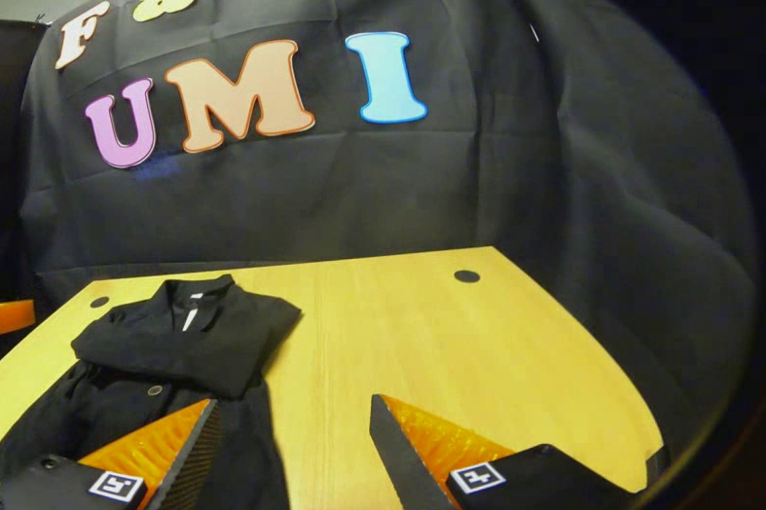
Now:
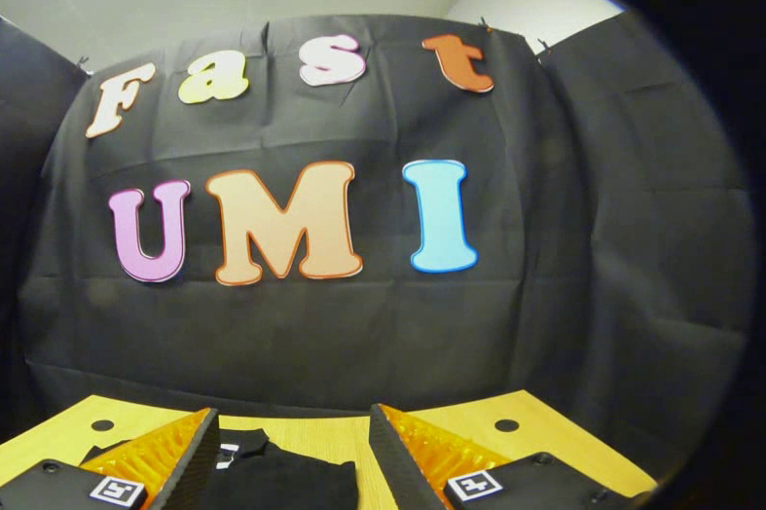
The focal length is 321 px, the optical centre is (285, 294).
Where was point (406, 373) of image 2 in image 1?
[367, 219]
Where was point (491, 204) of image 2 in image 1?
[437, 68]
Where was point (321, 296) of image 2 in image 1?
[280, 151]
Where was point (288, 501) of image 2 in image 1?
[243, 321]
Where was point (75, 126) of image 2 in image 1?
[44, 64]
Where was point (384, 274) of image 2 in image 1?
[337, 127]
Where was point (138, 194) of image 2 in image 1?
[109, 98]
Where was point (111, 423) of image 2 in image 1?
[106, 299]
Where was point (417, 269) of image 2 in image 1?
[367, 120]
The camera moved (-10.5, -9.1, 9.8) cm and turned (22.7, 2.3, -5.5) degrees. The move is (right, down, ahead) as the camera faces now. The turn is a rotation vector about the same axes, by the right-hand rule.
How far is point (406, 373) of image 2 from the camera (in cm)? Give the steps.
In image 1: (367, 219)
Lens distortion: too large to triangulate
Depth: about 69.9 cm
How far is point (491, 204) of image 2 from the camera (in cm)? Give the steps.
In image 1: (437, 68)
Lens distortion: too large to triangulate
Depth: about 63.0 cm
